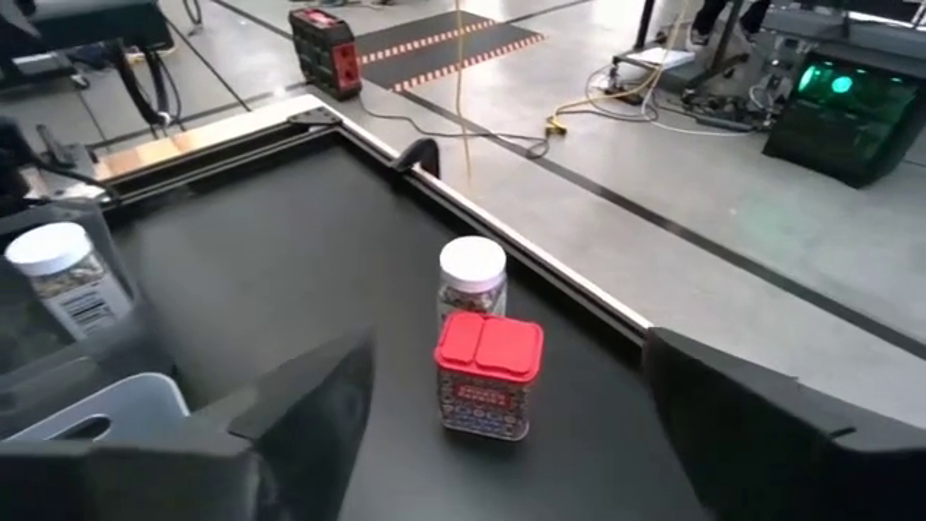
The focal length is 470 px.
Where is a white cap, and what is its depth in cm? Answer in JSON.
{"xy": [470, 253], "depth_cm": 32.8}
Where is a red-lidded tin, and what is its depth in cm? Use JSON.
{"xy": [489, 346], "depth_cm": 31.1}
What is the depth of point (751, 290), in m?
1.702
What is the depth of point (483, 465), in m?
0.332
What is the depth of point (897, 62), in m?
2.002
